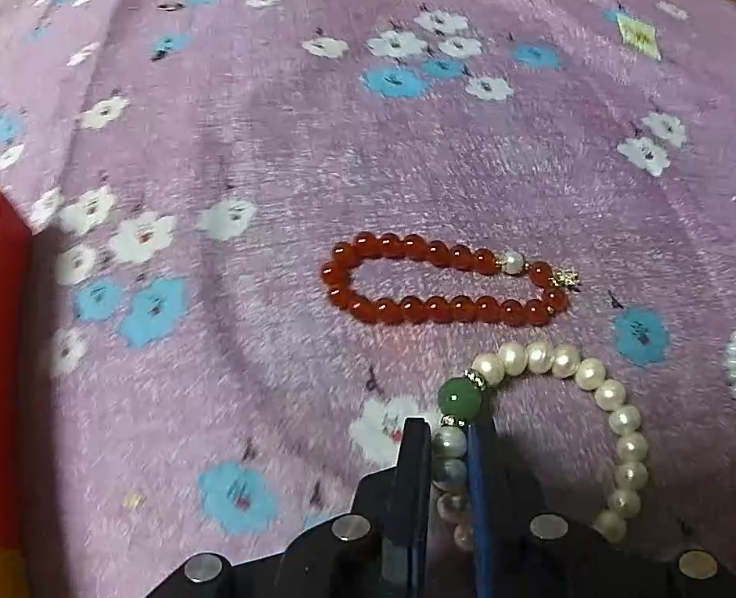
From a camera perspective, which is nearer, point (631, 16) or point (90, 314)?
point (90, 314)

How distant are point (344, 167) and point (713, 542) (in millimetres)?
184

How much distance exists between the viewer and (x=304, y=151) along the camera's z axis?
0.18m

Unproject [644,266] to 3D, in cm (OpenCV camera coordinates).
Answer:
(9.9, -1.2, 15.3)

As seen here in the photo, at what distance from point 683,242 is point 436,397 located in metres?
0.12

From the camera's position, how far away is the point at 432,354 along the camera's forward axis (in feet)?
0.47

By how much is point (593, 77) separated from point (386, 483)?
0.21m

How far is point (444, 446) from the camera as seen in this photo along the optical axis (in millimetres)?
124

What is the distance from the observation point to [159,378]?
0.14 metres

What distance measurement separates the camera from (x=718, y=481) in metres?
0.12

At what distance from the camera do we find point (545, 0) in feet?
0.77

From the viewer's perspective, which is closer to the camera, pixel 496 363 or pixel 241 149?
pixel 496 363

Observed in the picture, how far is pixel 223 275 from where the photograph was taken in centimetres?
15.7

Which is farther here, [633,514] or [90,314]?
[90,314]

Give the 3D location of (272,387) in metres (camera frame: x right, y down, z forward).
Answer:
(-0.028, 0.026, 0.139)

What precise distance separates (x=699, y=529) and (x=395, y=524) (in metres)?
0.11

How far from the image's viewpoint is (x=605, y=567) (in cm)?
5.9
